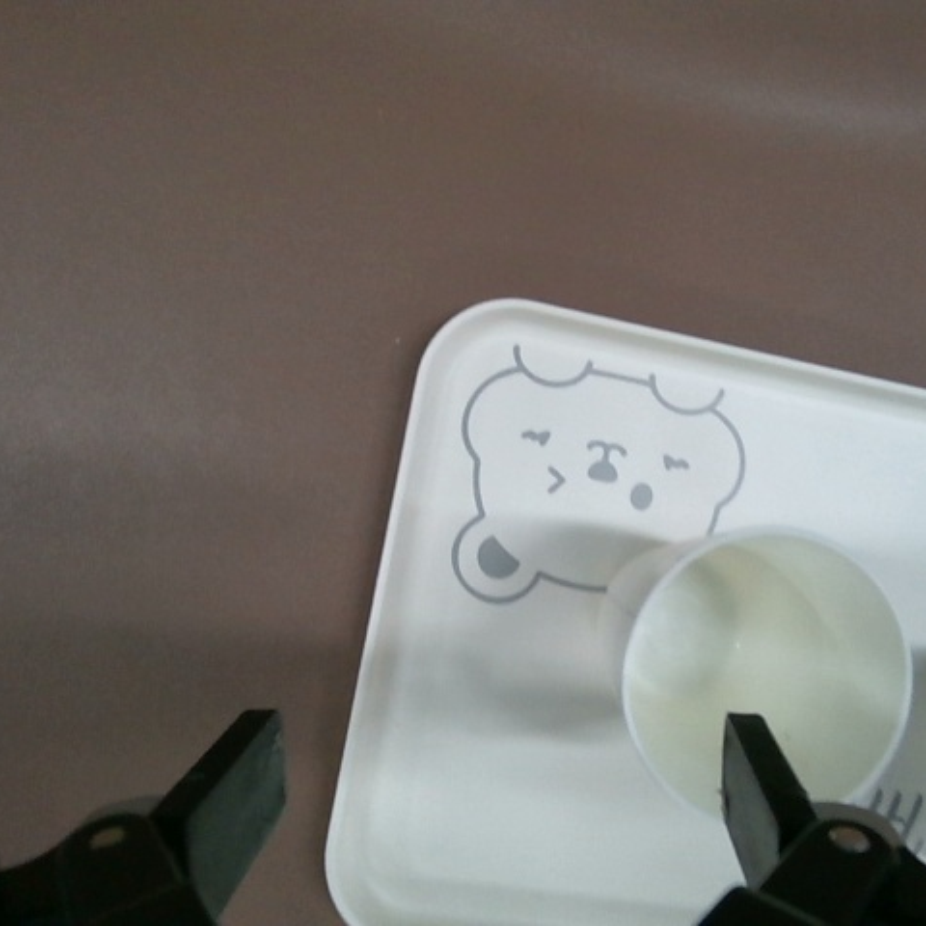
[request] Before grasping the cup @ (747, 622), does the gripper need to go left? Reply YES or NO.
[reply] NO
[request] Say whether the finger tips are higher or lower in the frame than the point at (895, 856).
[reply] In the frame, the finger tips appear higher than the point at (895, 856).
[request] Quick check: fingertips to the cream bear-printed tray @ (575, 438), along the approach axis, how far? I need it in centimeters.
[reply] Approx. 10.9 centimeters.
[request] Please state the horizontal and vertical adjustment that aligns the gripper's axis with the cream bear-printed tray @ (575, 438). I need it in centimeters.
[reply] Move the gripper 1.9 centimeters to the right and 6.4 centimeters up.
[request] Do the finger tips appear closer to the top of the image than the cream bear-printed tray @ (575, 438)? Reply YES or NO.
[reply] NO.
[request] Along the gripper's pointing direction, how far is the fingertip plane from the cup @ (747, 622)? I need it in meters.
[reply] Estimated 0.103 meters.
